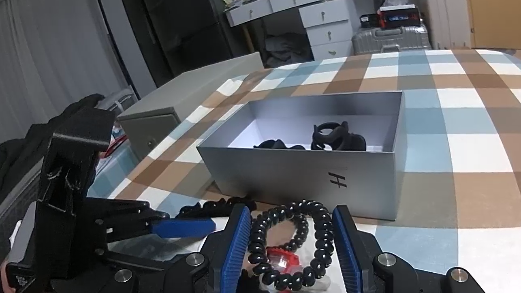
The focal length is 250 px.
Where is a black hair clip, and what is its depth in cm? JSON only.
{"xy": [340, 140], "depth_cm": 22.5}
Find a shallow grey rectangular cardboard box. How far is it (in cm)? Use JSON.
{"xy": [360, 180], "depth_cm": 16.6}
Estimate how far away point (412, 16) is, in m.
1.165
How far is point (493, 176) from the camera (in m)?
0.169
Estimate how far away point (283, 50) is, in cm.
201.0
